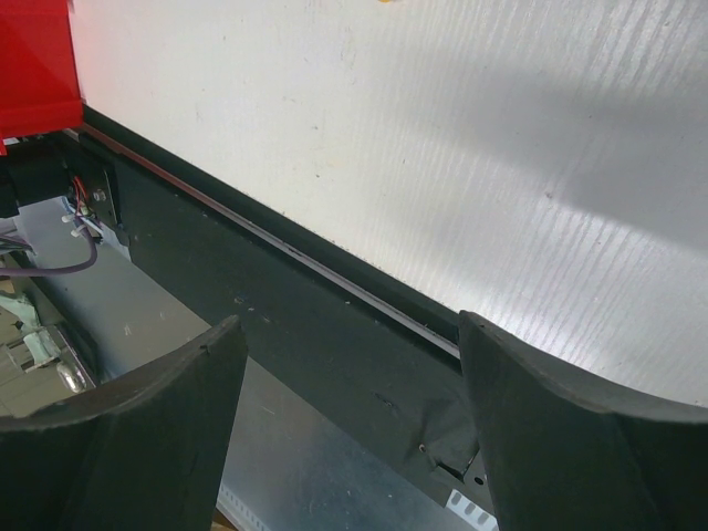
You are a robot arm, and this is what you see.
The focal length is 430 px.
If the camera had to face away from the red bin at pixel (33, 66), which way would it rotate, right or left?
a) left
b) right

b

To push the red bin at pixel (33, 66) off the nearer of the photo's left and right edges, which side of it do I poke, right or left?
a) right
b) left

a

